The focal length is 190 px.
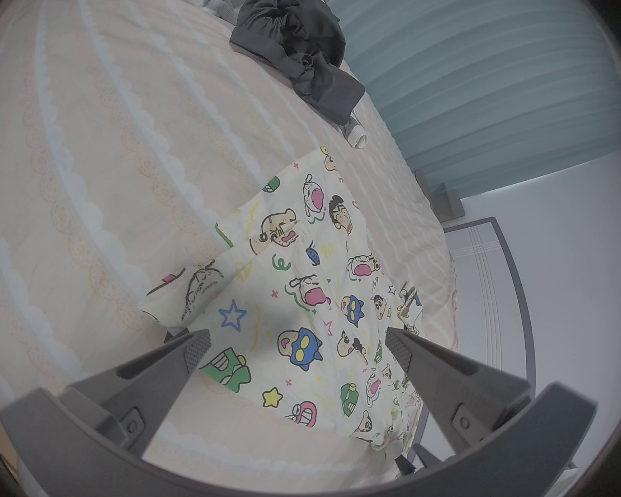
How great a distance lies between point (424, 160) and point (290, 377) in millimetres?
1641

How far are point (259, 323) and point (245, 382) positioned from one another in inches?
2.21

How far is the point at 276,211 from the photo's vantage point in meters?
0.195

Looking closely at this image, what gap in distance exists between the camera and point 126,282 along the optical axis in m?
0.092

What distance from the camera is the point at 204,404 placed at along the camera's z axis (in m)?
0.109

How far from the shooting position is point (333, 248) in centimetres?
25.2

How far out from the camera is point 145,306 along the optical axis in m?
0.097

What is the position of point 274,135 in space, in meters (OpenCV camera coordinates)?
(-0.047, -0.153, 0.224)

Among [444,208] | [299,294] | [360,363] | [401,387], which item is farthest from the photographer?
[444,208]

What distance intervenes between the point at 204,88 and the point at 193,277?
218 millimetres

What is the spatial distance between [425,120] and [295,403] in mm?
1558

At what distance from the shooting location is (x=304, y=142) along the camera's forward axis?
0.885 ft

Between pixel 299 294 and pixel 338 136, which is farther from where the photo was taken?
pixel 338 136

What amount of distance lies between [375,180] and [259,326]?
46.0cm

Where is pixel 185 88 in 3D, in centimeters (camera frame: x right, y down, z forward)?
(-13.6, -17.9, 13.7)

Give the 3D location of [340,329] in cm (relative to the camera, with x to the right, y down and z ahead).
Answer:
(3.9, 10.2, 22.4)

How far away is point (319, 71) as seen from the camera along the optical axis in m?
0.279

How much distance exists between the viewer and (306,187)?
0.774 ft

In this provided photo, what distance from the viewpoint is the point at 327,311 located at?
0.205m

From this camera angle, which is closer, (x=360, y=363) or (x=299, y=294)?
(x=299, y=294)

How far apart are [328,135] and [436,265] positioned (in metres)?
0.573

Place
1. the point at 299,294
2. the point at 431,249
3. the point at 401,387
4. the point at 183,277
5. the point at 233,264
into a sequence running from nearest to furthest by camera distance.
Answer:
the point at 183,277 → the point at 233,264 → the point at 299,294 → the point at 401,387 → the point at 431,249

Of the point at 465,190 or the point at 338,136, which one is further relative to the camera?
the point at 465,190
